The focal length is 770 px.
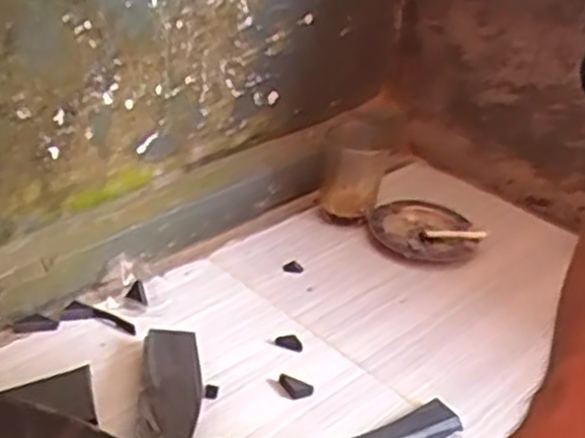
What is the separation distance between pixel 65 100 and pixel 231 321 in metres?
0.242

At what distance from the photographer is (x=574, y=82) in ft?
2.755

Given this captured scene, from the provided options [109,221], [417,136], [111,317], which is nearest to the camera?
[111,317]

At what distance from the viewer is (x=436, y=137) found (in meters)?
1.001

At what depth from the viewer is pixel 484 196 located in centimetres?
93.5

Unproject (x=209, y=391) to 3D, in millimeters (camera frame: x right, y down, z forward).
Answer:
(-66, 138, 614)

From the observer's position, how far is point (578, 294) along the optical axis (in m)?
0.354

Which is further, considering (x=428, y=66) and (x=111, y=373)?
(x=428, y=66)

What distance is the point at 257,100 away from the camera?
0.843 metres

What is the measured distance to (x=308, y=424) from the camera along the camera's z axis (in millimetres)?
600

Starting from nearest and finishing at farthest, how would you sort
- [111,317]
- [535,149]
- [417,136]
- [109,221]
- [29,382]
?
[29,382]
[111,317]
[109,221]
[535,149]
[417,136]

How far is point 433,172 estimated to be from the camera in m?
0.980

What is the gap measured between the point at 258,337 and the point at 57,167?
0.236 meters

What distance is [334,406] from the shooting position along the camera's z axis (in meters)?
0.619

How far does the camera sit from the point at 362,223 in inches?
33.12

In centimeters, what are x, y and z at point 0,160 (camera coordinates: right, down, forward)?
(-24.3, -4.9, 63.5)

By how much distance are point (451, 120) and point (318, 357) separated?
17.10 inches

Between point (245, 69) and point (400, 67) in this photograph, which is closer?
point (245, 69)

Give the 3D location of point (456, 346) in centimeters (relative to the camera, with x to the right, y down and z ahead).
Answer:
(14.8, 11.6, 69.9)

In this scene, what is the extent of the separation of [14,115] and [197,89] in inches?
7.87

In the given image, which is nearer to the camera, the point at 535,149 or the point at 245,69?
the point at 245,69

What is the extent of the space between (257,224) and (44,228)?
0.764ft

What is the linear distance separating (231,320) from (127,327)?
0.093 m
